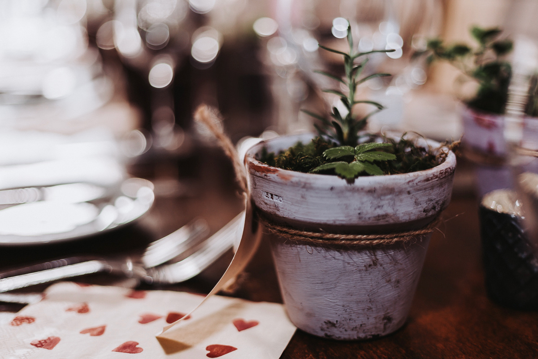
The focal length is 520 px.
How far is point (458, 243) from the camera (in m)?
0.275
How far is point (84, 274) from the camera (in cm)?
24.5
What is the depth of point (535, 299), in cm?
20.7
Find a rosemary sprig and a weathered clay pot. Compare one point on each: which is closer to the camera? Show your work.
Rosemary sprig: pixel (350, 80), depth: about 20.5 cm
Weathered clay pot: pixel (349, 270), depth: about 18.0 cm
Depths: 18.0 < 20.5
Closer to the camera: weathered clay pot
